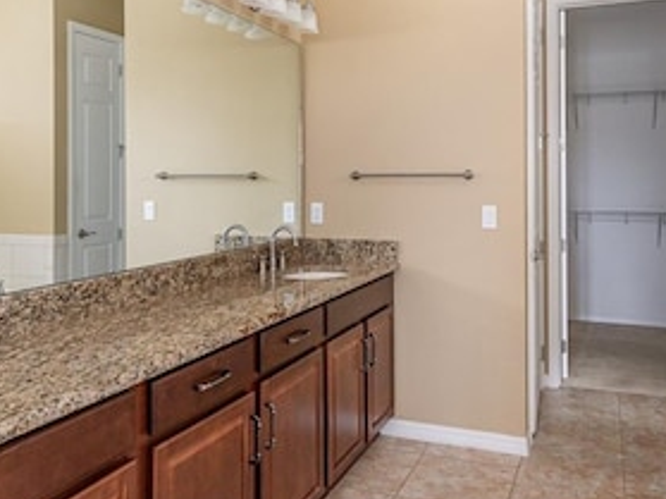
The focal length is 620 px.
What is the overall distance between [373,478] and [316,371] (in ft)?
2.35

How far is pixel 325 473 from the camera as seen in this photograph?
7.85 feet

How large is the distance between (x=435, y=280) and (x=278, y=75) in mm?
1272

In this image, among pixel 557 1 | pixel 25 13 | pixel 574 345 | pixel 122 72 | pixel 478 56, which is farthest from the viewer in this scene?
pixel 574 345

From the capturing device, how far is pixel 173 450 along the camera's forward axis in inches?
60.6

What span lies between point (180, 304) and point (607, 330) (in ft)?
13.6

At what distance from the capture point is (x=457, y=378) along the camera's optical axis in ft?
9.81

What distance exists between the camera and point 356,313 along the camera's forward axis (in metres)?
2.62

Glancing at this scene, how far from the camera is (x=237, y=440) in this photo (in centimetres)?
181

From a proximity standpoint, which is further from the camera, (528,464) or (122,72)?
(528,464)

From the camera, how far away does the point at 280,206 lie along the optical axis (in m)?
3.07

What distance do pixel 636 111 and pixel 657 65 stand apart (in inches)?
16.2

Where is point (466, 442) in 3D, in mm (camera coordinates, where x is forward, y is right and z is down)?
(2989, 648, 905)

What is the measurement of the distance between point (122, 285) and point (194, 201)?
540 mm

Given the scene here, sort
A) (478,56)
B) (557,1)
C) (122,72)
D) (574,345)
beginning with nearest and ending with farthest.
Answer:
1. (122,72)
2. (478,56)
3. (557,1)
4. (574,345)

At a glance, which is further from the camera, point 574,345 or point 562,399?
point 574,345

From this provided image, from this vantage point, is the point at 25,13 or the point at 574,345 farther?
the point at 574,345

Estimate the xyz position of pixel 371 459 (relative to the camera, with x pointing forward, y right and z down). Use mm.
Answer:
(2888, 186, 939)

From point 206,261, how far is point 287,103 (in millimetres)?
974

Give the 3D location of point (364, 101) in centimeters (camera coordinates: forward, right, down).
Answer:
(303, 17, -75)

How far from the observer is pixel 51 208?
1.86 metres

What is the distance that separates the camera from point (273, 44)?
117 inches

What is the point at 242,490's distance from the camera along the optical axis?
6.04 ft
